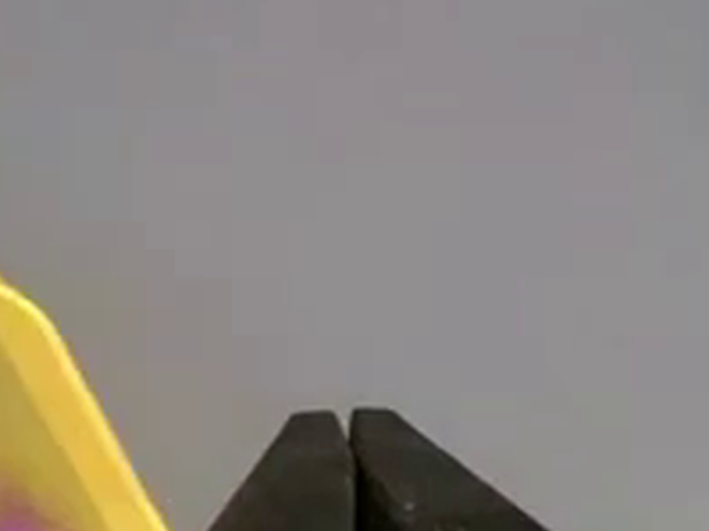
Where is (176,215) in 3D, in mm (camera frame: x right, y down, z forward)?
(-45, -12, 287)

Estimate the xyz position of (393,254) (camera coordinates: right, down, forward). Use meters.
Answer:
(0.010, -0.003, 0.316)

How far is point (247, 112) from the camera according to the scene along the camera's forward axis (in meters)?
0.291

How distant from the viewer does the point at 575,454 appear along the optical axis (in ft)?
1.163

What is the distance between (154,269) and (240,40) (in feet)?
0.198

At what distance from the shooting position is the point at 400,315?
32.0cm

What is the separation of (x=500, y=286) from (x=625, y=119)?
0.060 metres

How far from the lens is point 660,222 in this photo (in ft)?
1.158

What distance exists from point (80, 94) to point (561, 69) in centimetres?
13.5

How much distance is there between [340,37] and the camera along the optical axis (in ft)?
0.978

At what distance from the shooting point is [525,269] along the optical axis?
1.100ft

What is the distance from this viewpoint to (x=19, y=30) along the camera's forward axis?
0.263 m

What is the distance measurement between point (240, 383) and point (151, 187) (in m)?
0.057

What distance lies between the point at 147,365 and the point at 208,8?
90 mm

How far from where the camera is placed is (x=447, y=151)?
1.041ft

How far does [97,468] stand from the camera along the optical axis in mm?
251

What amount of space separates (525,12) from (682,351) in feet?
0.385

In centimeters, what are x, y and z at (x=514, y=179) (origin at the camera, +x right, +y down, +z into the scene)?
(4.3, -2.4, 32.9)
